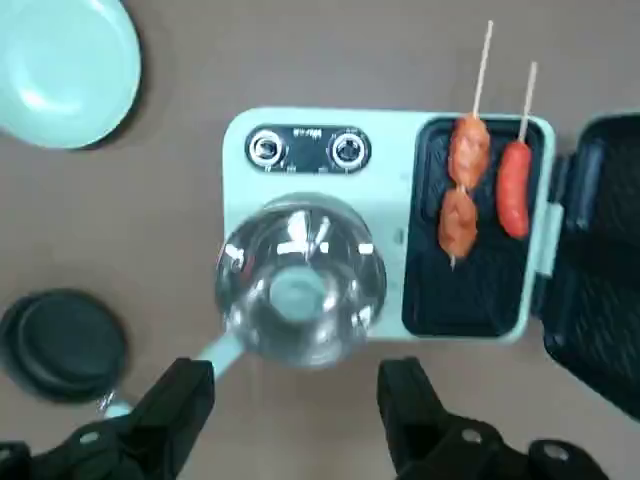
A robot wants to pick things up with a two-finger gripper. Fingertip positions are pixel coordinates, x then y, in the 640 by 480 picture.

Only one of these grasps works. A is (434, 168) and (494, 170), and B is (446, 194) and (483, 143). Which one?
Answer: A

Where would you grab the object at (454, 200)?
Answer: [[421, 209], [489, 202]]

